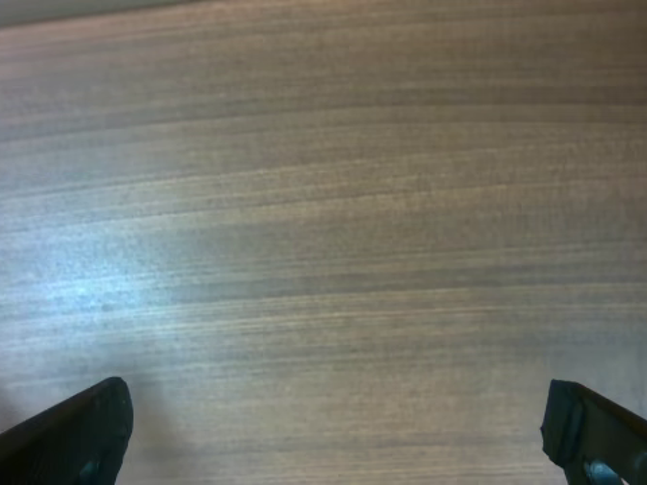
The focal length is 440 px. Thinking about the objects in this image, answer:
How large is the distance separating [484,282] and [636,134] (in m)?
0.150

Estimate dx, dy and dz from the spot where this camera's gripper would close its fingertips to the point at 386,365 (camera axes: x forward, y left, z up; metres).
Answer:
(0.193, -0.037, -0.047)

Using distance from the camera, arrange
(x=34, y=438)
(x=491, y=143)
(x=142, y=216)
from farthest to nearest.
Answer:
(x=142, y=216) > (x=491, y=143) > (x=34, y=438)

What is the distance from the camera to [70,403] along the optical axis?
7.9cm

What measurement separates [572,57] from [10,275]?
438mm

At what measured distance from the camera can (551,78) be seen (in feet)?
0.995

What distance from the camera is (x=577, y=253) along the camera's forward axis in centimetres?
28.4

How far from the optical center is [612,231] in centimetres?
28.3

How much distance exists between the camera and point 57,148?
1.111 ft

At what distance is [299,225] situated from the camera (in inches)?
12.14

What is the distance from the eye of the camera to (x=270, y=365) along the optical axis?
0.296 meters

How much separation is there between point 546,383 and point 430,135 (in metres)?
0.183

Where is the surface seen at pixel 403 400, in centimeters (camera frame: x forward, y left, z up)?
(28.3, -5.3, -10.3)

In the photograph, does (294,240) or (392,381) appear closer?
(392,381)

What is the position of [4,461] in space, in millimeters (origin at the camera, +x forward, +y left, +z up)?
(63, 44, -30)

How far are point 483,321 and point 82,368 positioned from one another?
0.908 feet

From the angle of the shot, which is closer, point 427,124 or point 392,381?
point 392,381

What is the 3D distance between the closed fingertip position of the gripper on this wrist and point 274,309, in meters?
0.211

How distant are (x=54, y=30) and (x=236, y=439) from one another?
1.127 feet

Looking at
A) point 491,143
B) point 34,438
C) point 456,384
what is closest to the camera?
point 34,438

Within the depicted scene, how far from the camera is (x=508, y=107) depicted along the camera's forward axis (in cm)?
30.4

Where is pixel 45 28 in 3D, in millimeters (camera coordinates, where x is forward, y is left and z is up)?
(356, 221, 170)

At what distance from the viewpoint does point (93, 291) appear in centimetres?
31.8

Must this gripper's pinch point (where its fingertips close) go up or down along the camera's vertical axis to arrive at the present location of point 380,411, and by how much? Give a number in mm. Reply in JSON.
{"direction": "down", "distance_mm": 76}

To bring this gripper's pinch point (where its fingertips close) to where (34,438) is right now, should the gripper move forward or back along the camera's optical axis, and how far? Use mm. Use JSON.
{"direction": "back", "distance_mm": 27}

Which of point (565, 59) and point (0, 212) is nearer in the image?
point (565, 59)

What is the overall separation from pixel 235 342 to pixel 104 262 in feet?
0.371
